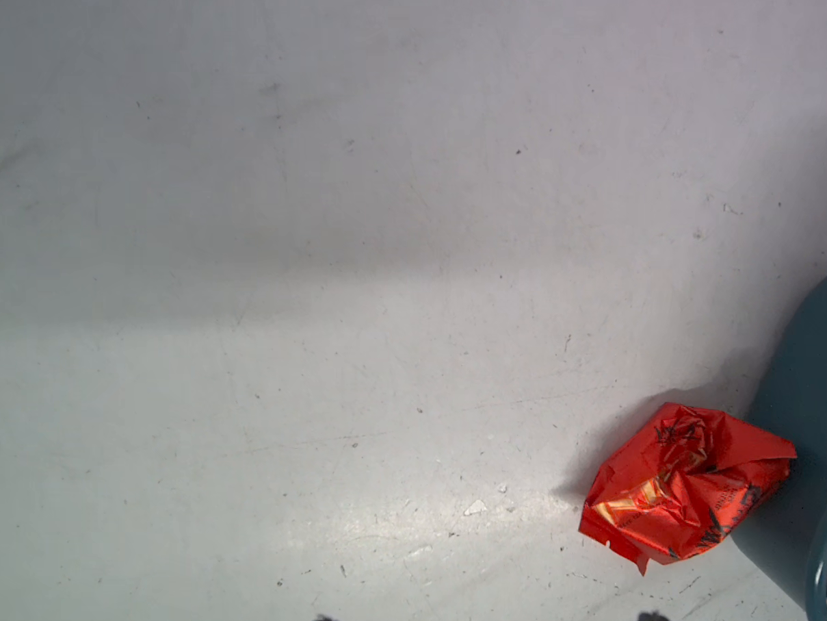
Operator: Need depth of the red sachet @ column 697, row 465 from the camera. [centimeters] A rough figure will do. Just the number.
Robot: 19
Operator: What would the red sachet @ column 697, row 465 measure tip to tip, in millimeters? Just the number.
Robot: 74
